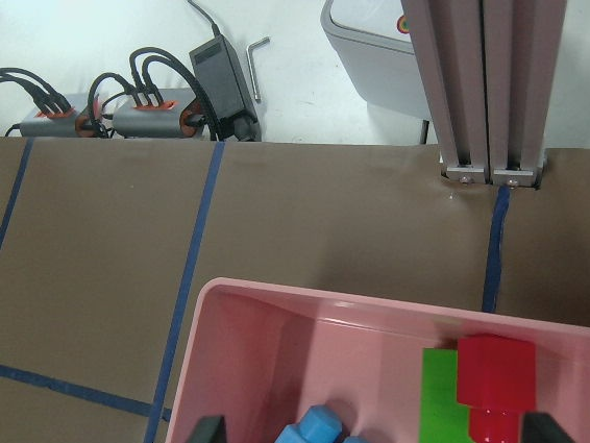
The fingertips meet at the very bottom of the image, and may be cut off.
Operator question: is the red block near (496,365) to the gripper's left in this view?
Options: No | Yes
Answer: No
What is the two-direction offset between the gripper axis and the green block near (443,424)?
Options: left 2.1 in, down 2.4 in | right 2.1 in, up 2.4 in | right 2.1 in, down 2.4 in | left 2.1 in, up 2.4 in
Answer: right 2.1 in, down 2.4 in
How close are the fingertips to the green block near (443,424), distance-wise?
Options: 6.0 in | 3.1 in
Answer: 6.0 in
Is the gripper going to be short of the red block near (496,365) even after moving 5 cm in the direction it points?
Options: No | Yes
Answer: Yes
